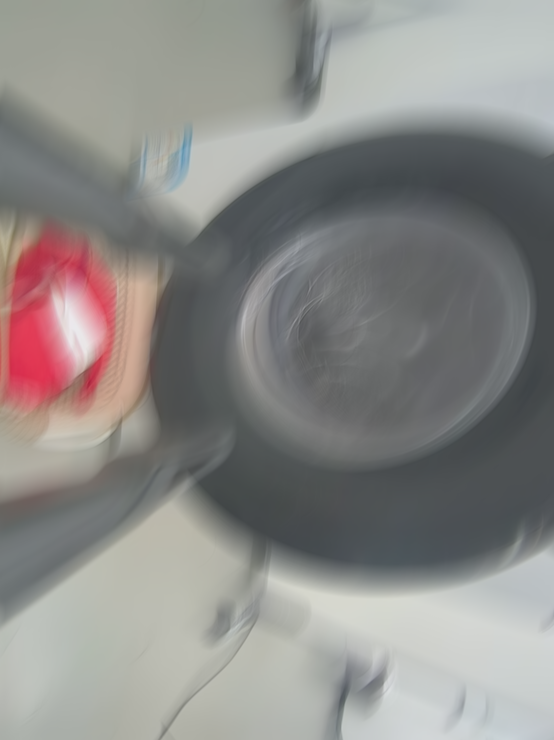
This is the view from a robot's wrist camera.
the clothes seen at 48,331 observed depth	42.2 cm
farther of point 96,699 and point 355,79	point 355,79
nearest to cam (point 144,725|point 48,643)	point 48,643
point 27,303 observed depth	40.6 cm
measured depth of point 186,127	68.0 cm
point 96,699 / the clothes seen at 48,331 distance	76.6 cm
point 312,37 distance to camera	100.1 cm
